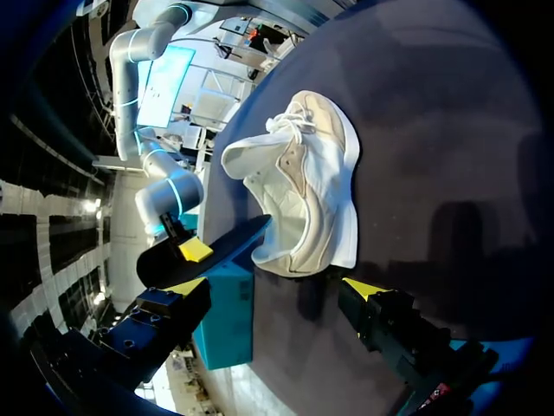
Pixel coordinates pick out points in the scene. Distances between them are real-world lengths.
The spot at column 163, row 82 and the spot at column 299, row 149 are 222.3 centimetres apart.
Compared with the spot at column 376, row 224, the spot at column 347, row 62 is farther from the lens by 3.3 centimetres.
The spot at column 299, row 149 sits 18.6 centimetres from the camera.
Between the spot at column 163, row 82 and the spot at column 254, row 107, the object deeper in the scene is the spot at column 163, row 82.
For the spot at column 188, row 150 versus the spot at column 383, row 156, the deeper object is the spot at column 188, row 150.
